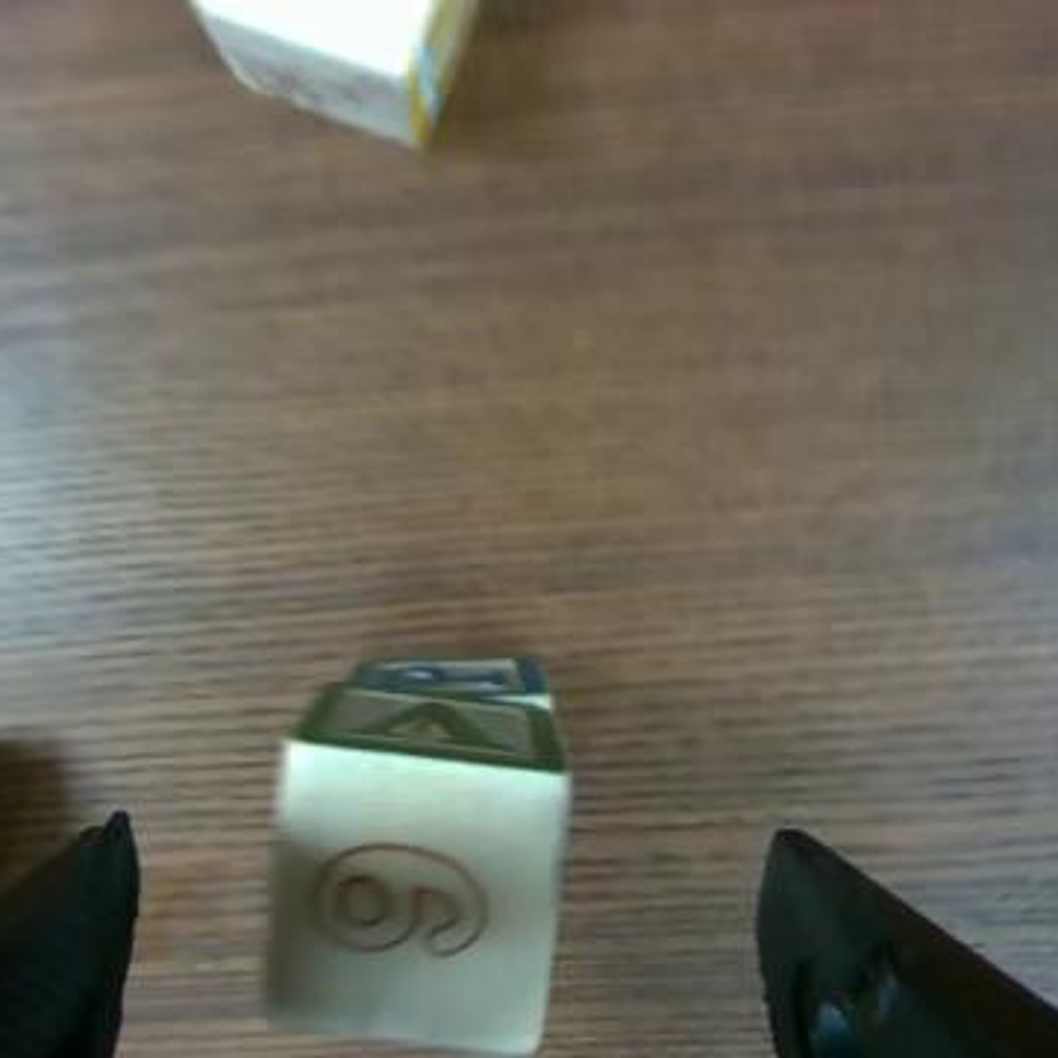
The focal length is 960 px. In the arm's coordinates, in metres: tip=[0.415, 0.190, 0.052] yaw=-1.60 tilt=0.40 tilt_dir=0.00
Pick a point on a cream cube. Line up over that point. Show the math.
Cream cube: at (427, 789)
Going straight down, the gripper lands at: (444, 876)
Offset right in the image ≈ -0.002 m
Offset up in the image ≈ 0.009 m
Image right, in the arm's axes = (cos(yaw), sin(yaw)) = (cos(-1.60), sin(-1.60)) = (-0.029, -1.000)
Image up, in the arm's axes = (-sin(yaw), cos(yaw)) = (1.000, -0.029)
Move = offset right × image right + offset up × image up = -0.002 × (-0.029, -1.000) + 0.009 × (1.000, -0.029) = (0.009, 0.002) m
New position = tip + move = (0.415, 0.190) + (0.009, 0.002) = (0.424, 0.192) m
Length of the move = √(0.009² + 0.002²) = 0.009 m
Already lined up (within 0.02 m)? 0.009 < 0.02, so yes
